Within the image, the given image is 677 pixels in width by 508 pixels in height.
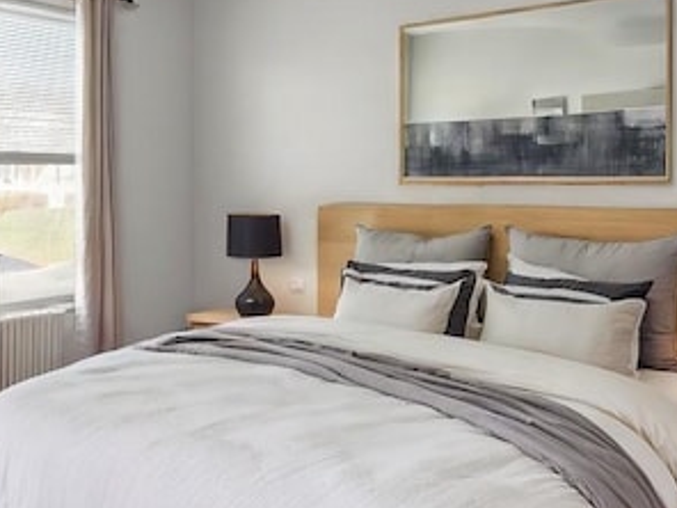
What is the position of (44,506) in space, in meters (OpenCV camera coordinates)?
(-0.79, 0.68, 2.07)

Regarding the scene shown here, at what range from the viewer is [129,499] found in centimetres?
192

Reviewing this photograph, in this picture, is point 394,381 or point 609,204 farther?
point 609,204

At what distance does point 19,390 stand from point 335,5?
9.20 ft

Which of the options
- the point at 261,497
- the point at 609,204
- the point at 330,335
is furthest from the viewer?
the point at 609,204

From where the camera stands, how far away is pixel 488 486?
6.06ft

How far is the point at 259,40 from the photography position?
15.1ft

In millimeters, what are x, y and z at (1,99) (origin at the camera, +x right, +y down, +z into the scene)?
(-1758, -797, 3791)

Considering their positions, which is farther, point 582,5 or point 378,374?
point 582,5

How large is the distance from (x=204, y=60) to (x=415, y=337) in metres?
2.61

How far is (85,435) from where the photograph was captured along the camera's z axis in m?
2.09

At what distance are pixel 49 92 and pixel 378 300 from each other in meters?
2.13

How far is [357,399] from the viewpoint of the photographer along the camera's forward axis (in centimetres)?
238

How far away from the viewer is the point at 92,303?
4216 millimetres

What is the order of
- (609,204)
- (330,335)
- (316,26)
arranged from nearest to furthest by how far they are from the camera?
1. (330,335)
2. (609,204)
3. (316,26)

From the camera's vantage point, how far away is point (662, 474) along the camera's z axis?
230 centimetres

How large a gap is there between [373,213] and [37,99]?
6.26 ft

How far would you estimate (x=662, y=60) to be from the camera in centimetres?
345

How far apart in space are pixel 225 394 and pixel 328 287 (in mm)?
1989

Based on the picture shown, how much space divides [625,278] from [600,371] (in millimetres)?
718

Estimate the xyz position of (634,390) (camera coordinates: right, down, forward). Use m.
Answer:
(0.85, 0.39, 2.58)

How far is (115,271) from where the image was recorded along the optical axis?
4.37 meters

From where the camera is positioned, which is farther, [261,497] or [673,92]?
[673,92]
